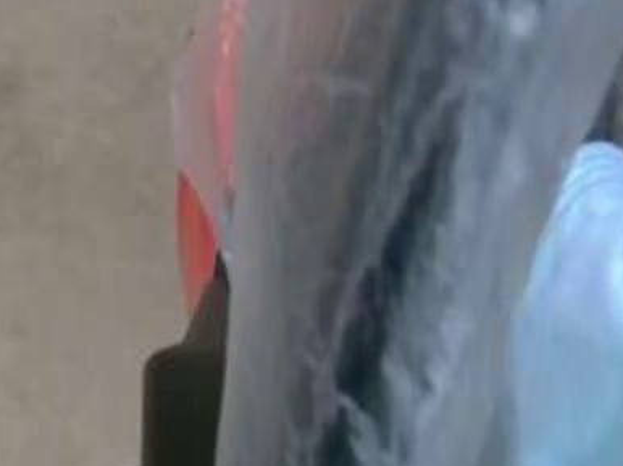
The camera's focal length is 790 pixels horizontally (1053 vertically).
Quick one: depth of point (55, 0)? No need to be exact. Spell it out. Forty-four centimetres
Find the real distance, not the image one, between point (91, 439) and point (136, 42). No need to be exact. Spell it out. Seventeen centimetres
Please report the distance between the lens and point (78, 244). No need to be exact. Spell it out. Forty-three centimetres
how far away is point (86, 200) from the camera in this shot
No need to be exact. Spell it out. Forty-three centimetres
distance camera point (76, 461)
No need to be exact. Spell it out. Forty-one centimetres
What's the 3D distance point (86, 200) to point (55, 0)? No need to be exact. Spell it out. Nine centimetres
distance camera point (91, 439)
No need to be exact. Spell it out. Forty-two centimetres
